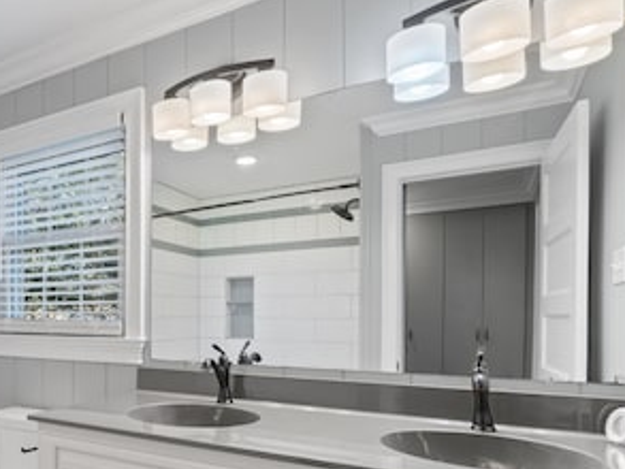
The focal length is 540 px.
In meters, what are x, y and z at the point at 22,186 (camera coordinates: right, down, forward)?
(-1.41, -0.24, 2.42)

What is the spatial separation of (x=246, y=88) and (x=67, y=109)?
0.94 meters

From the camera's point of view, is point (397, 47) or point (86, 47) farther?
point (86, 47)

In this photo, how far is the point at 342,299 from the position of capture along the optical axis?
1.76 meters

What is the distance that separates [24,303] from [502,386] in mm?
2042

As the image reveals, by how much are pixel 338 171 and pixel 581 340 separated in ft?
2.74

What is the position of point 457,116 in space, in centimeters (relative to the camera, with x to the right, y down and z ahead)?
(39, -32, 170)

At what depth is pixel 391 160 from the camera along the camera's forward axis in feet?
5.83

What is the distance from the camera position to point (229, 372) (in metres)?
1.83

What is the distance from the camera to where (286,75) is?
1.93 meters

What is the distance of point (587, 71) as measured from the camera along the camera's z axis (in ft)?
5.24

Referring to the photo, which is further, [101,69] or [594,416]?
[101,69]

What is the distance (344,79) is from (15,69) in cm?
160

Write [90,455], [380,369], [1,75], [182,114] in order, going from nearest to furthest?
1. [90,455]
2. [380,369]
3. [182,114]
4. [1,75]

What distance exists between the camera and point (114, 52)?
224 cm

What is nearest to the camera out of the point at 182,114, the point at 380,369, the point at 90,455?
the point at 90,455

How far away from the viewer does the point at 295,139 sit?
1904mm

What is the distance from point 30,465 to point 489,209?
6.46 ft

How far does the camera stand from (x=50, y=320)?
224 centimetres

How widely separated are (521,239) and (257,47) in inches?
43.1

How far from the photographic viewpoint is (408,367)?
165 centimetres

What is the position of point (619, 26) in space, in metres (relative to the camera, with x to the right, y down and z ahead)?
(0.70, -0.48, 1.53)

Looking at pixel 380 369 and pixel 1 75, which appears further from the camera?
pixel 1 75
